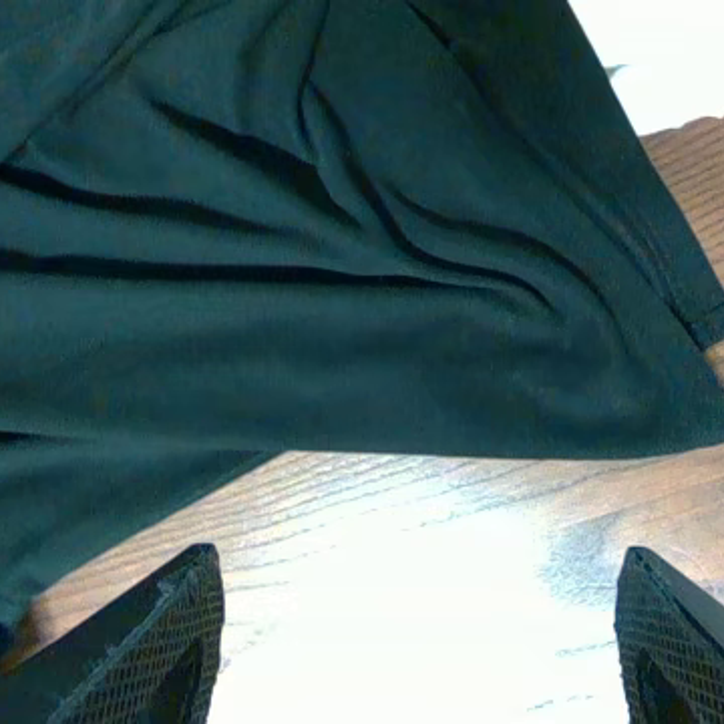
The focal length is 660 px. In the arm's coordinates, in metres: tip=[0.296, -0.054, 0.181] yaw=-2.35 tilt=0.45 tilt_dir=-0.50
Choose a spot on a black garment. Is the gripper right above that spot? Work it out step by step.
Black garment: pixel (200, 234)
Spot straight below the gripper: (480, 440)
Offset right in the image: about -0.130 m
Offset up in the image: about 0.093 m
Image right, in the arm's axes = (cos(yaw), sin(yaw)) = (cos(-2.35), sin(-2.35)) = (-0.703, -0.711)
Image up, in the arm's axes = (-sin(yaw), cos(yaw)) = (0.711, -0.703)
Move = offset right * image right + offset up * image up = -0.130 * (-0.703, -0.711) + 0.093 * (0.711, -0.703) = (0.158, 0.027) m
Target = tip + move = (0.296, -0.054) + (0.158, 0.027) = (0.454, -0.027) m
Distance to move = sqrt(0.158^2 + 0.027^2) = 0.160 m
Lined up (within 0.02 m)? 0.160 >= 0.02, so no
